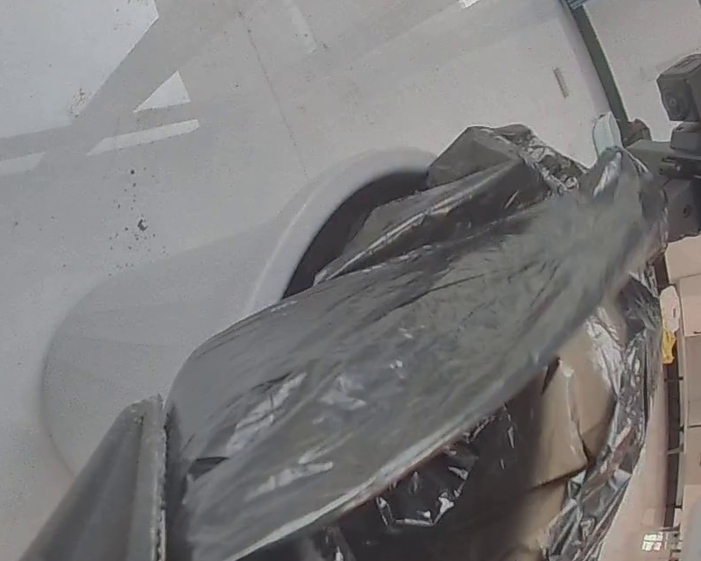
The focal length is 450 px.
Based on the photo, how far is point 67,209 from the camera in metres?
0.303

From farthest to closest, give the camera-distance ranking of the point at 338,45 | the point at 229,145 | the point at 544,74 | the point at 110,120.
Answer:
the point at 544,74
the point at 338,45
the point at 229,145
the point at 110,120

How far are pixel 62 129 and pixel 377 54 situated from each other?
1.864ft

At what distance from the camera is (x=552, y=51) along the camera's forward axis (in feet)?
5.811

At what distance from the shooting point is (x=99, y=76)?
33.4 cm

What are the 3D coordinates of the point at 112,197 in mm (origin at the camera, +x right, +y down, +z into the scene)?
(-193, -65, 337)

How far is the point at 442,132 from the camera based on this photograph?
854 millimetres

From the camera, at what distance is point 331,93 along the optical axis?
0.606 meters

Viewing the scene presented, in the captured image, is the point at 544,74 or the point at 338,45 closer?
the point at 338,45

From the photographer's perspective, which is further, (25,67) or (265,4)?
(265,4)

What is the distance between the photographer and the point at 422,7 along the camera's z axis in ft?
2.931

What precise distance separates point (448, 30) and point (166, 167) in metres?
0.841

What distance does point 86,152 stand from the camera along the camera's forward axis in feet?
1.048

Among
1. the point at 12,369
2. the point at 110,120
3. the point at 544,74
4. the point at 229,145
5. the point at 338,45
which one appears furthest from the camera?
the point at 544,74

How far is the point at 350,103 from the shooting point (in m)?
0.638

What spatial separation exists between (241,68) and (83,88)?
0.207 meters

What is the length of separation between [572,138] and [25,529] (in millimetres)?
1892

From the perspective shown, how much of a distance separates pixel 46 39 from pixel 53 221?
0.171 metres

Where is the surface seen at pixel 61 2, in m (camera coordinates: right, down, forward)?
(-0.249, -0.255, 0.305)

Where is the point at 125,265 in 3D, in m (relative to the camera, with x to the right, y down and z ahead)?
(-0.180, -0.008, 0.343)

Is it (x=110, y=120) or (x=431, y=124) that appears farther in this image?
(x=431, y=124)

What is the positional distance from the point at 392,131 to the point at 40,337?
59.3 centimetres

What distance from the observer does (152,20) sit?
0.388 m
